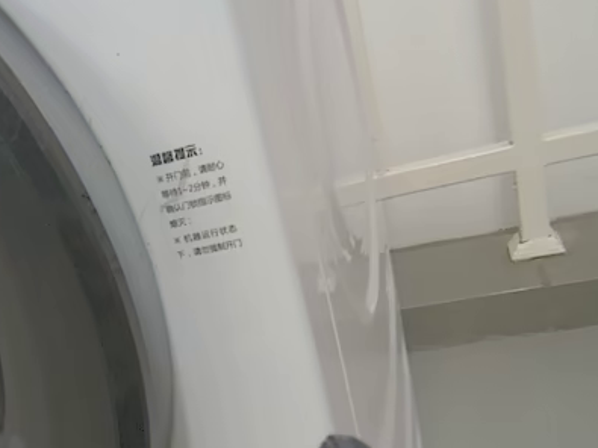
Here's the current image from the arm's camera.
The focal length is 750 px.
Is the camera more than 90in away from pixel [541, 273]? Yes or no?

no

Is pixel [457, 159] less than 30in out from the lens? Yes or no?

no

Work out how far pixel [185, 239] is from pixel [315, 364].

distance from pixel [185, 239] to pixel [315, 364] is roughly 3.0in

So which is further, pixel [556, 291] or pixel [185, 239]?

Given pixel [556, 291] and pixel [185, 239], the farther one from the lens is pixel [556, 291].

What depth would a depth sensor at the camera report for pixel [476, 335]?

The depth of pixel [476, 335] is 42.8in.

Kindly provide the distance between pixel [556, 291] and pixel [541, 273].

A string stretched from pixel [556, 291] to pixel [541, 273] would measure 1.4in.

From this vantage point, how far off is pixel [177, 344]?

Pixel [177, 344] is at a depth of 12.7in.

Pixel [177, 344] is how far from pixel [457, 159]?

In the real scene, pixel [457, 159] and pixel [177, 344] are separated by 32.6in, point to point.

